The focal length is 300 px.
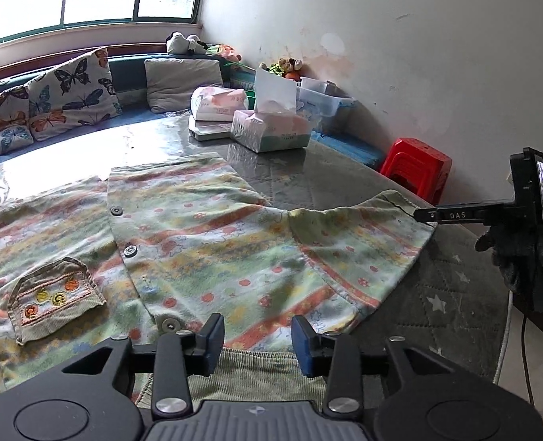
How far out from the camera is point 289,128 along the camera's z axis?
505 mm

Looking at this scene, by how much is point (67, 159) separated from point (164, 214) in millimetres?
248

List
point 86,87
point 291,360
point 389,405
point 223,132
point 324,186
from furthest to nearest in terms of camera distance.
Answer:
point 86,87 → point 223,132 → point 324,186 → point 291,360 → point 389,405

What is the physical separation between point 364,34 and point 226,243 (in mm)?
1908

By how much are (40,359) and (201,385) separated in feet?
0.393

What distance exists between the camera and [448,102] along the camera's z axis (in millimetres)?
1373

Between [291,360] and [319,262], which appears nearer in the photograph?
[291,360]

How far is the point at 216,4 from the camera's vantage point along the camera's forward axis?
2.300 metres

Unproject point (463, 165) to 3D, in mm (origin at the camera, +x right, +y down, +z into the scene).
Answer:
(1106, -341, 1422)

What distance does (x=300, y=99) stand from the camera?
1.754 meters

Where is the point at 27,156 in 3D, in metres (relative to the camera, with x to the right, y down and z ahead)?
(-0.426, -0.128, 0.382)

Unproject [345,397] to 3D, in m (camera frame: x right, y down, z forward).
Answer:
(0.018, 0.041, 0.059)

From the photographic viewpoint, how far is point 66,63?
4.154 feet

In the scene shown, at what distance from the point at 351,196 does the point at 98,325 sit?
1.208 ft

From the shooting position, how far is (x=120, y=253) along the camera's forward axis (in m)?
0.243

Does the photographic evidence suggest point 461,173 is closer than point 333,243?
No

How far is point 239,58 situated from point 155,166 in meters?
2.318

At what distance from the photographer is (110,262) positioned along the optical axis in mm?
232

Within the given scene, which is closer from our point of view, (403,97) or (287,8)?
(403,97)

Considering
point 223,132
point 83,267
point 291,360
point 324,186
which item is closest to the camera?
point 291,360

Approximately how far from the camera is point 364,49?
63.54 inches

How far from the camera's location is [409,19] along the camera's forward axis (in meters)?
1.325

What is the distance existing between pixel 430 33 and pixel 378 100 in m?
0.586
